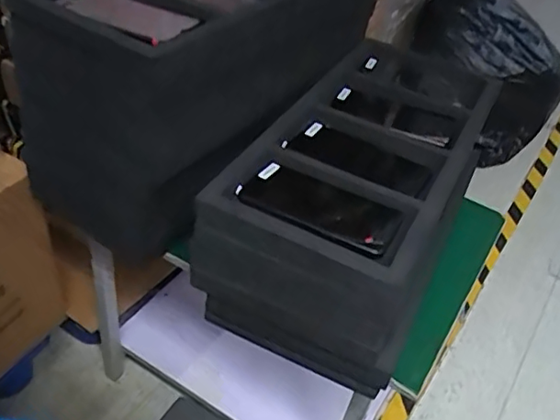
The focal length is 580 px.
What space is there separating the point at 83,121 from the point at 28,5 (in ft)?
0.431

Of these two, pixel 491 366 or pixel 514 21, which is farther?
pixel 514 21

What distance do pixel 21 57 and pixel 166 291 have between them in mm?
645

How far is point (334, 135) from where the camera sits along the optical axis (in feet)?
2.413

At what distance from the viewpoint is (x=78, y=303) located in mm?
1123

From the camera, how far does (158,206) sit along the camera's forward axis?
0.643m

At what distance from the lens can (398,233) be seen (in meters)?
0.583

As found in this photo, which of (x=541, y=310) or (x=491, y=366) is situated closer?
(x=491, y=366)

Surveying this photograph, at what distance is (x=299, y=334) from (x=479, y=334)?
2.918 ft

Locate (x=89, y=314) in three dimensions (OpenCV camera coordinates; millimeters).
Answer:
(-367, 201, 1121)

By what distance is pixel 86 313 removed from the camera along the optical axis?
1.122 meters

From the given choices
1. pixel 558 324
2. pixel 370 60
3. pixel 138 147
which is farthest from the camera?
pixel 558 324

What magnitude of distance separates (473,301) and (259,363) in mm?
678

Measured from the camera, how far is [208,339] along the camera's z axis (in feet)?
3.711

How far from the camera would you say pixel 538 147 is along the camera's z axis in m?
1.968

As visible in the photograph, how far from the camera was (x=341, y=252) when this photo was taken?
0.549 meters

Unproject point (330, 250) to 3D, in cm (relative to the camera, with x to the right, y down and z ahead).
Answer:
(4.7, 3.9, 54.9)

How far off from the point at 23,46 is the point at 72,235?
0.570 metres

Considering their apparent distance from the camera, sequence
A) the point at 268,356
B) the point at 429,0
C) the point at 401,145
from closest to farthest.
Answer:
1. the point at 401,145
2. the point at 268,356
3. the point at 429,0

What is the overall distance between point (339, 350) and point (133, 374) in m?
0.728

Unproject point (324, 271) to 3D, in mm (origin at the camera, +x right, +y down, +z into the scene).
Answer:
(43, 59, 555)

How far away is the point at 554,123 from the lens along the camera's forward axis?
2208 millimetres

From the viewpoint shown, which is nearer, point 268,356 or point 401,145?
point 401,145
